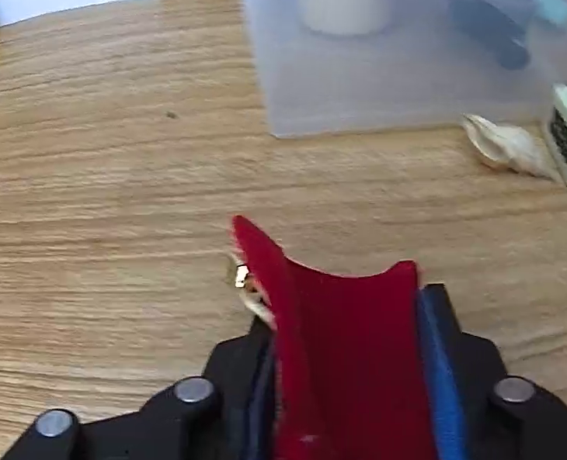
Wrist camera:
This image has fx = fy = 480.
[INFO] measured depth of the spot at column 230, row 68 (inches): 8.5
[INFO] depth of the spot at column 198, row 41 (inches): 9.1
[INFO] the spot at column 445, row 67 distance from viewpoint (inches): 6.0
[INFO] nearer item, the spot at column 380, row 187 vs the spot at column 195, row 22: spot at column 380, row 187
